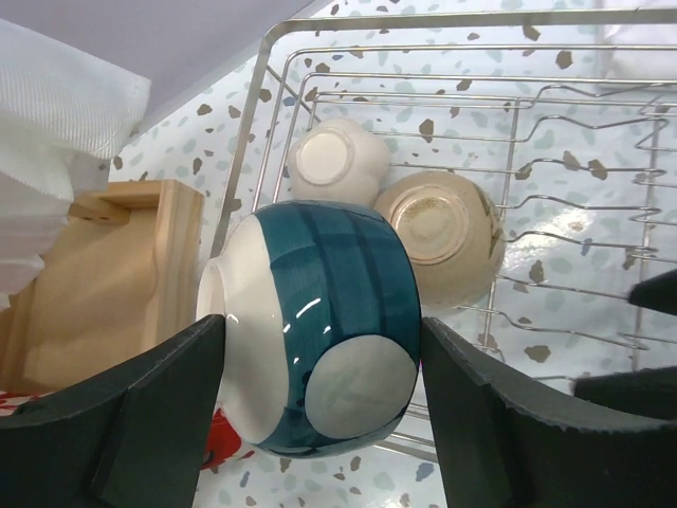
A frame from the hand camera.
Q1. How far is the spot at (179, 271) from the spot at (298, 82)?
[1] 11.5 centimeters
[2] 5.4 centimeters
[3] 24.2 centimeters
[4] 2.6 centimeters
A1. 3

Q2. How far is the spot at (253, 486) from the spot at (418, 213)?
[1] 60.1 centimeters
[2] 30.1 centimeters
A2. 2

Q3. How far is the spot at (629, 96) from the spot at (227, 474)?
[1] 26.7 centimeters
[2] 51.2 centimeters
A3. 2

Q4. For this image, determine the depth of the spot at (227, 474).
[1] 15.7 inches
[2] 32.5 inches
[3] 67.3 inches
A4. 1

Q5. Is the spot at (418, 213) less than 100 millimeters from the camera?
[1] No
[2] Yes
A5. 1

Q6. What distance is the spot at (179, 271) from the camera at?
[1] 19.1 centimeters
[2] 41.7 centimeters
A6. 2

